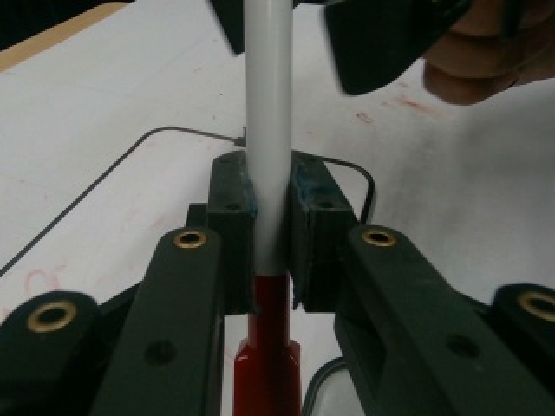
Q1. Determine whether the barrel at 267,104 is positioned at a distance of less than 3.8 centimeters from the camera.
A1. No.

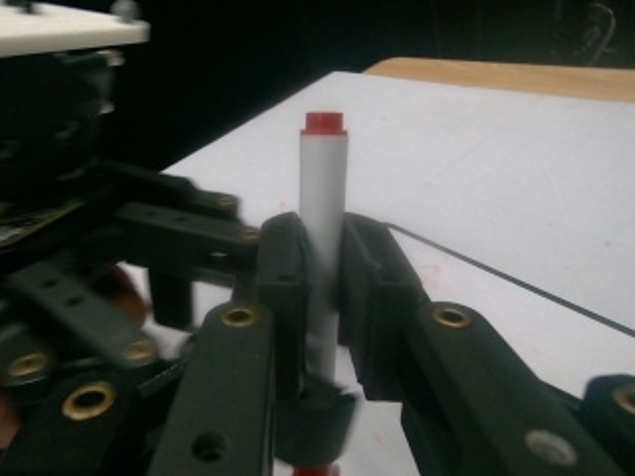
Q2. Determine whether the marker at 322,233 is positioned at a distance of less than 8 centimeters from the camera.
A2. No.

